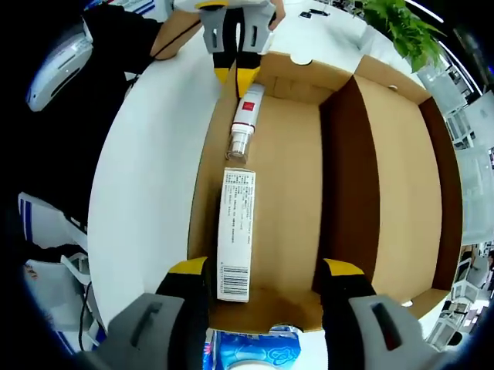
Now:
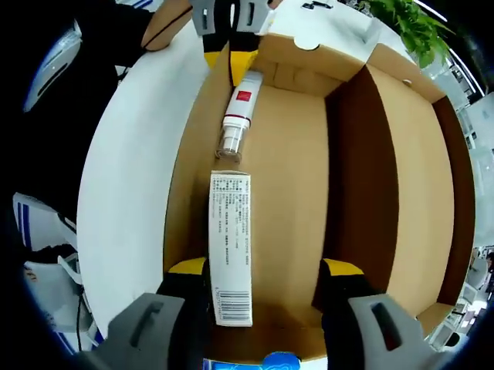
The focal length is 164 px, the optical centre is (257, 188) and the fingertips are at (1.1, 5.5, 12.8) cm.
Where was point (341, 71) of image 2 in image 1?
[332, 82]
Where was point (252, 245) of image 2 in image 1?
[254, 227]
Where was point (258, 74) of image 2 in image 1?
[260, 86]
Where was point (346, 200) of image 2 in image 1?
[337, 196]
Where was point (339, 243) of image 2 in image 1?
[333, 238]
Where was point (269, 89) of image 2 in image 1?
[270, 98]
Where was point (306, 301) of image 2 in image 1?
[306, 286]
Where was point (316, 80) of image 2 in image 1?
[311, 90]
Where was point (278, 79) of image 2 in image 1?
[277, 90]
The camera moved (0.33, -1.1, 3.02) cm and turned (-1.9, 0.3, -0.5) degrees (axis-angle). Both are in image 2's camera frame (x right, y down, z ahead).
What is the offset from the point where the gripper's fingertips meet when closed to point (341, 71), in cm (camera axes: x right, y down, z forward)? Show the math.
Same point in image 1: (332, 82)
Lens distortion: too large to triangulate
Depth: about 14.5 cm
Right of the camera: about 10.5 cm
Down from the camera: about -14.7 cm
Offset = (right, down, depth) - fingertips = (10.5, -14.7, 14.5) - (1.1, 5.5, 12.8) = (9.4, -20.2, 1.7) cm
Between the fingers? no
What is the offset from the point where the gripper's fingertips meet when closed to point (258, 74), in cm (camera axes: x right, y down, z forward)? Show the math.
Same point in image 1: (260, 86)
Lens distortion: too large to triangulate
Depth: about 17.0 cm
Right of the camera: about 0.1 cm
Down from the camera: about -14.5 cm
Offset = (right, down, depth) - fingertips = (0.1, -14.5, 17.0) - (1.1, 5.5, 12.8) = (-1.0, -20.0, 4.2) cm
Between the fingers? no
